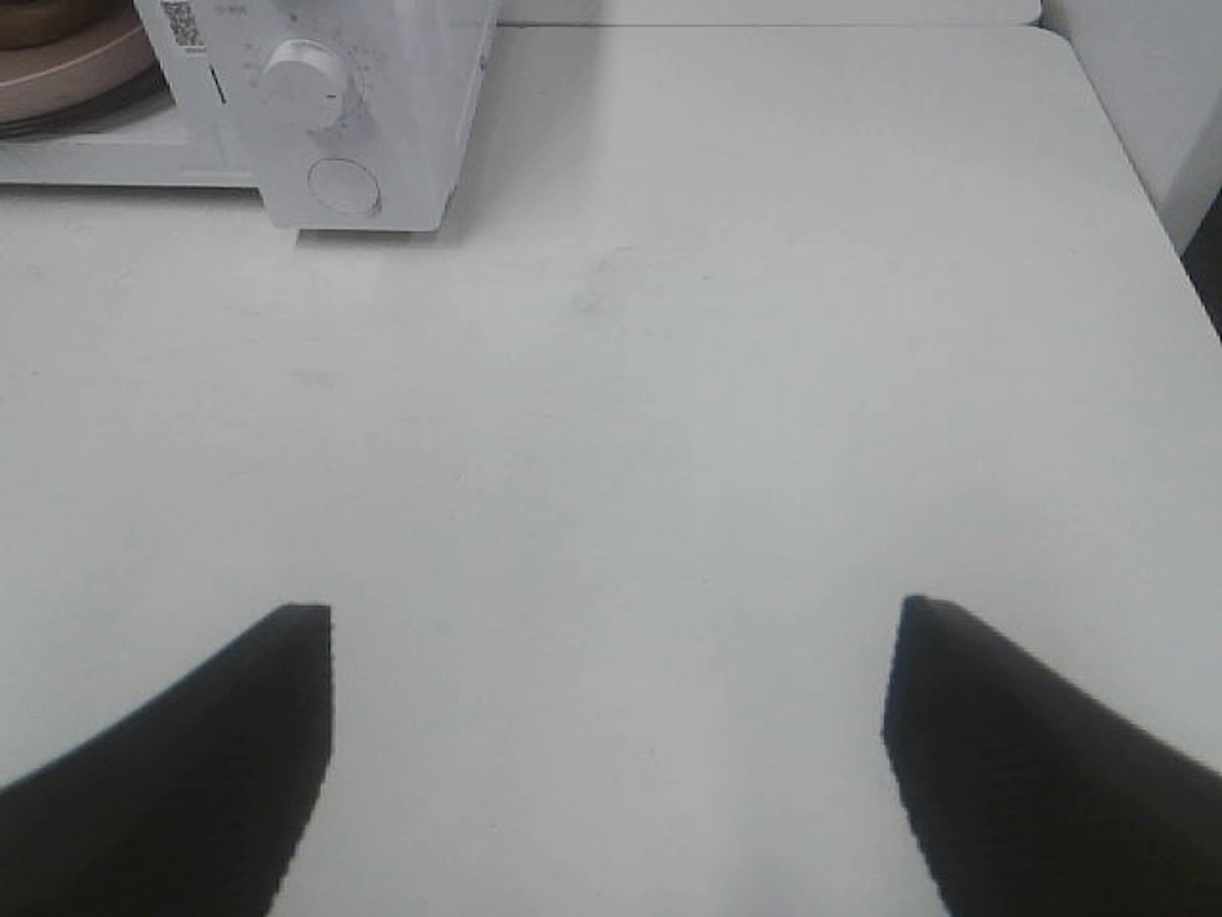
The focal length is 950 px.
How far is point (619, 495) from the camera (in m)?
0.421
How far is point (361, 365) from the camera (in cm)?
47.9
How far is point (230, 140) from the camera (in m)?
0.484
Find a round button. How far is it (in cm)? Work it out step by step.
Position in the image: (340, 182)
Opposite edges: (310, 186), (377, 186)
Span in pixels = 377 - 310 = 67 px
True span ~ 3.5 cm
Distance from the camera = focal length * true span / span in pixels = 950 * 3.5 / 67 = 49.6 cm
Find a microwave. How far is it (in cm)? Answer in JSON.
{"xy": [333, 106], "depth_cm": 44.8}
